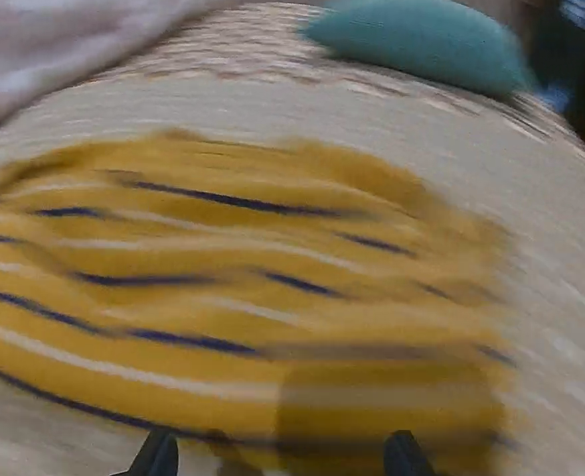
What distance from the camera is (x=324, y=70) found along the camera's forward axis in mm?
646

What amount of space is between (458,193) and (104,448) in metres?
0.343

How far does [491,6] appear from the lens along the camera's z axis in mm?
1640

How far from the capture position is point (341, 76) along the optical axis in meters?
0.624

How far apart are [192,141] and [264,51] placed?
463 millimetres

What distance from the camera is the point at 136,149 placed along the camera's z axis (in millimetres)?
353

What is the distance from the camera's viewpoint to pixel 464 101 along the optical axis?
1.989ft

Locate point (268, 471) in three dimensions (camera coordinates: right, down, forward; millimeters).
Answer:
(-11, 101, 159)

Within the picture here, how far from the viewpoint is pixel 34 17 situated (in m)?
0.510

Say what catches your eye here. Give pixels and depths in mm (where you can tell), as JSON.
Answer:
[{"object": "small mustard-yellow sweater", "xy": [207, 283]}, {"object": "teal pillow", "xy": [415, 41], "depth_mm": 643}]

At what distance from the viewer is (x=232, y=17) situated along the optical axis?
1075 millimetres

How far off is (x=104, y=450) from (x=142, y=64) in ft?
2.329

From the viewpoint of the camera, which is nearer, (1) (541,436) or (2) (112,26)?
(1) (541,436)

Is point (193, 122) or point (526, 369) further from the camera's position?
point (193, 122)

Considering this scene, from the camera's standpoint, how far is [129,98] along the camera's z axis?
1.704 ft

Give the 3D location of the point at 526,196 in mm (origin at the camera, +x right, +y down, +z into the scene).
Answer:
(236, -54, 372)

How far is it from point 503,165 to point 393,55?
348 millimetres

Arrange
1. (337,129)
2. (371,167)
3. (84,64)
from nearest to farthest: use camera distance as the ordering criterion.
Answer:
(371,167)
(337,129)
(84,64)
